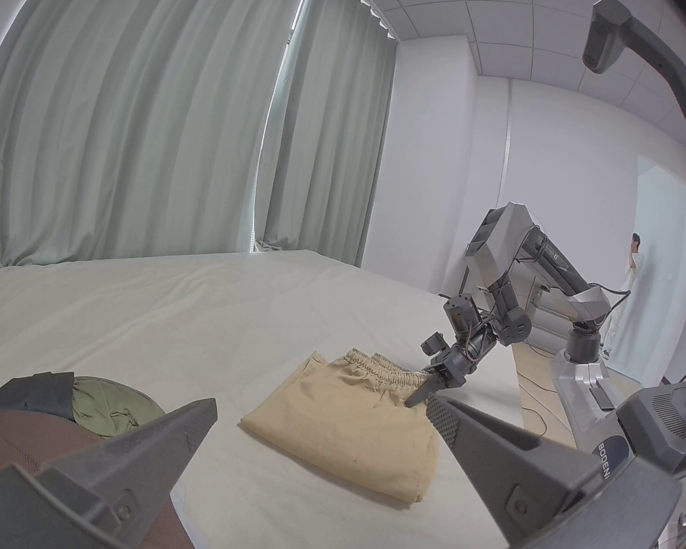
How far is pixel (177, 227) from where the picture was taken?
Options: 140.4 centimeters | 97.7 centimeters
97.7 centimeters
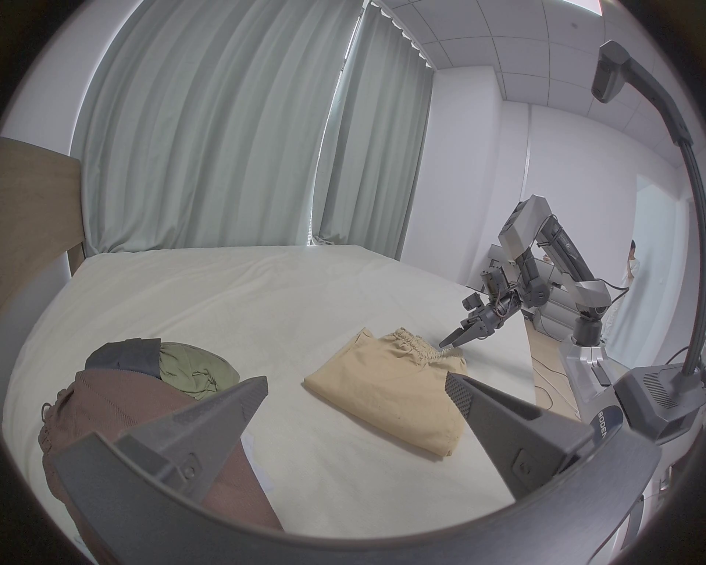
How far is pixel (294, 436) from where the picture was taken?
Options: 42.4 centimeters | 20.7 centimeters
20.7 centimeters
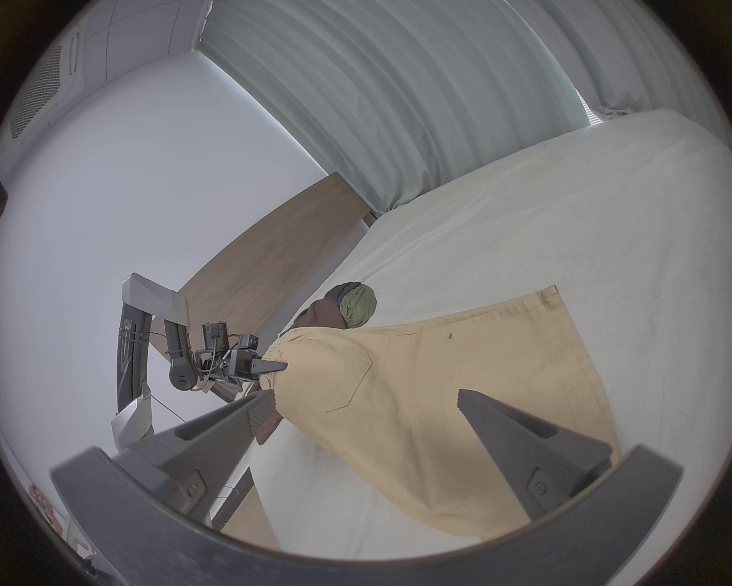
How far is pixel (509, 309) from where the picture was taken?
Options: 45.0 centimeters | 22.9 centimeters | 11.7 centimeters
22.9 centimeters
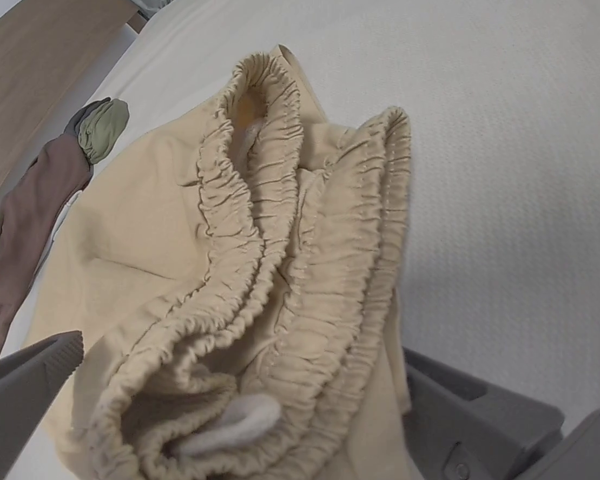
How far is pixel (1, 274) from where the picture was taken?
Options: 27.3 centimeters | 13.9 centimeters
27.3 centimeters
